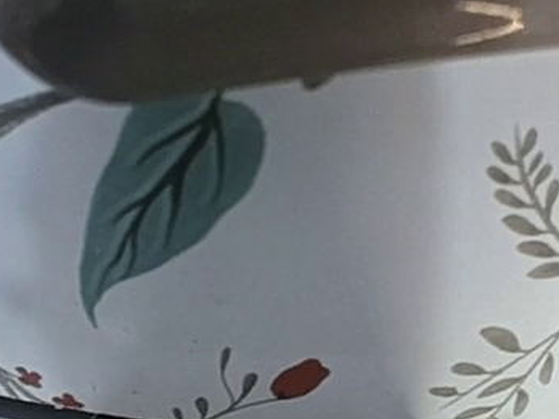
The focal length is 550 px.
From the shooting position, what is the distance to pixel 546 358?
0.241 feet

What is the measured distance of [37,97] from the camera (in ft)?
0.170

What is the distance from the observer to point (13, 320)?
0.218 ft

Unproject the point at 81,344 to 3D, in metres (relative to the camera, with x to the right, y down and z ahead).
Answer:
(-0.026, 0.018, 0.068)

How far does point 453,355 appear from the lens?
7.1 cm

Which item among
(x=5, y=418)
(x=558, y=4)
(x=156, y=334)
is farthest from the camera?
(x=5, y=418)

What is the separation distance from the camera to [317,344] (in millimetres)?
69

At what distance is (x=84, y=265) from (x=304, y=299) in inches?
1.04

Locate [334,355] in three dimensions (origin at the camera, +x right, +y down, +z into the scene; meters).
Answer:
(0.007, 0.019, 0.070)

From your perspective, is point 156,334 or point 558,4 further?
point 156,334

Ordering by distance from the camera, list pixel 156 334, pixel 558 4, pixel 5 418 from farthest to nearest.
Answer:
pixel 5 418 → pixel 156 334 → pixel 558 4

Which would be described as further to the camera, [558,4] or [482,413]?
[482,413]

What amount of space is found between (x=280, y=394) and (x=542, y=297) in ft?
0.123

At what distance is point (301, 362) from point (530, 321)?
0.032m

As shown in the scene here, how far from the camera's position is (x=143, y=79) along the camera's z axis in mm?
51

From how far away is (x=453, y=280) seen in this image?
0.213 ft

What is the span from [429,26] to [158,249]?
38mm

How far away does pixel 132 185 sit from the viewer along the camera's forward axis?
2.25 inches

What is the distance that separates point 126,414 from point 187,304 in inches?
0.97

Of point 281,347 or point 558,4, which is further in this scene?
point 281,347

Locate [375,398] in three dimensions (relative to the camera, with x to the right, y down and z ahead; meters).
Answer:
(0.014, 0.027, 0.075)

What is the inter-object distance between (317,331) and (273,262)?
0.040 feet

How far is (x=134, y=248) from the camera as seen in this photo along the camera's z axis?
6.1cm
